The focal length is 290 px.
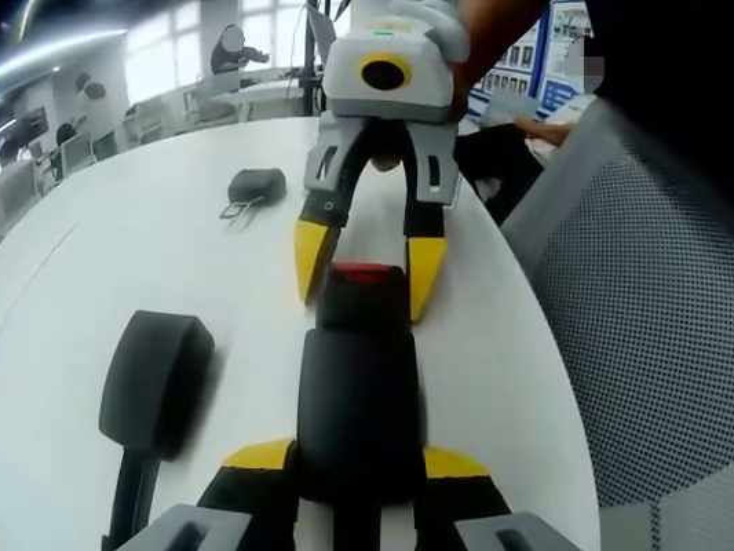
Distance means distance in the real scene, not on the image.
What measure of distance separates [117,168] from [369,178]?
1.879ft

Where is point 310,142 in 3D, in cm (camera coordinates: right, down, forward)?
(-8.8, -21.9, 43.4)

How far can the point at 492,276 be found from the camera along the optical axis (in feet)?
0.701

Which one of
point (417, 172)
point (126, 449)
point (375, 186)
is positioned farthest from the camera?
point (375, 186)

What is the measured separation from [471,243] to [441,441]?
6.83 inches

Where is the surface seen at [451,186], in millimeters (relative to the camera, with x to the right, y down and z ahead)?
(52, -55, 169)

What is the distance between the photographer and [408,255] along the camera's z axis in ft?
0.547

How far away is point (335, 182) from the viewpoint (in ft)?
0.578

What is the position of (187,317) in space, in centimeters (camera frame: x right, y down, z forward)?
(-9.5, 2.0, 13.3)

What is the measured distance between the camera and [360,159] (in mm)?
195

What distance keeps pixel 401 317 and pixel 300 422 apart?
6.9 centimetres

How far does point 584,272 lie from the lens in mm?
184

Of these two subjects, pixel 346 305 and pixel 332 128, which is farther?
pixel 332 128

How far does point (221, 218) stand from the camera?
247 millimetres

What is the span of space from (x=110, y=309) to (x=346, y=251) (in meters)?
0.196

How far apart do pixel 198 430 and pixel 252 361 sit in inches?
1.92

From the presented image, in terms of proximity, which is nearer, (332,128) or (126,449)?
(126,449)

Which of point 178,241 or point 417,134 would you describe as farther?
point 178,241

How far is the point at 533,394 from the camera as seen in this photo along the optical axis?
139 millimetres

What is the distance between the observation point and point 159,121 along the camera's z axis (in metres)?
2.681

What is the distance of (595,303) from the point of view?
0.166m

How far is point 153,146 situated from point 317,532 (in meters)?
0.801

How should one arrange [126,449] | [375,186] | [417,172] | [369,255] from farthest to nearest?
[375,186] → [369,255] → [417,172] → [126,449]
